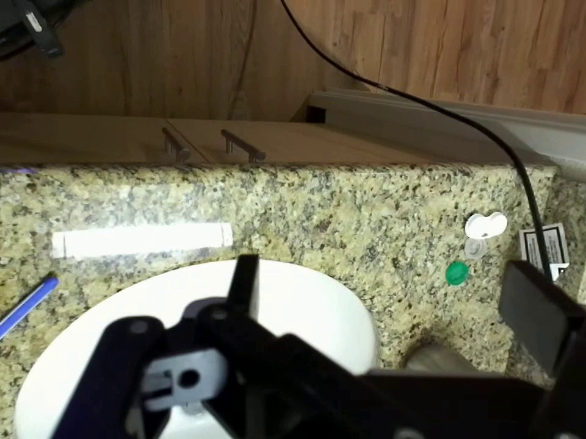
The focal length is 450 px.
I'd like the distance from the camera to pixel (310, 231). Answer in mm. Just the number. 492
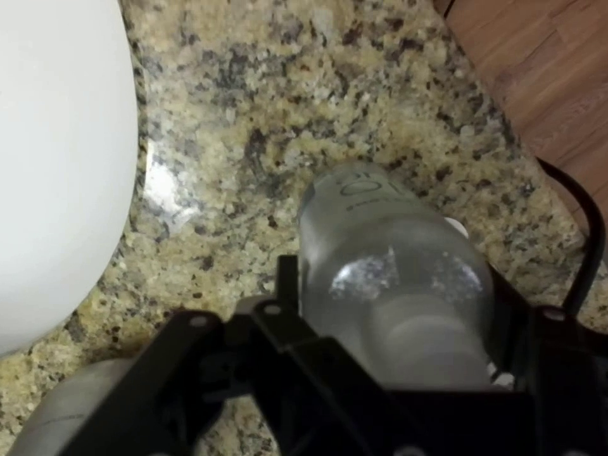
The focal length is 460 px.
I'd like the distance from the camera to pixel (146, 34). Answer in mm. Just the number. 231
